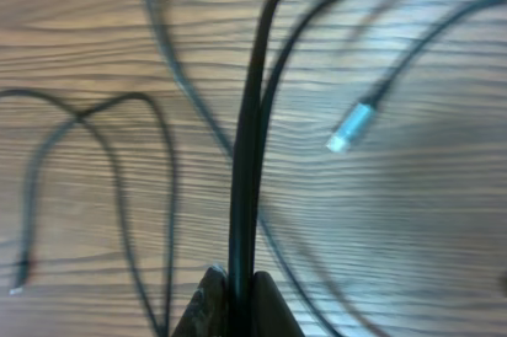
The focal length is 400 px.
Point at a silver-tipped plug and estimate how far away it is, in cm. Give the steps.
Location: (359, 116)
Edge pixels: (333, 151), (370, 104)
Span in the image = sqrt((370 - 333)^2 + (151 - 104)^2) = 60 px
Physical span: about 3.3 cm
Distance = focal length * physical span / span in the image = 400 * 3.3 / 60 = 22.0 cm
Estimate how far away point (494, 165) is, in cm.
19.4
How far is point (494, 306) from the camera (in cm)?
20.4
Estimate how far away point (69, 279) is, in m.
0.307
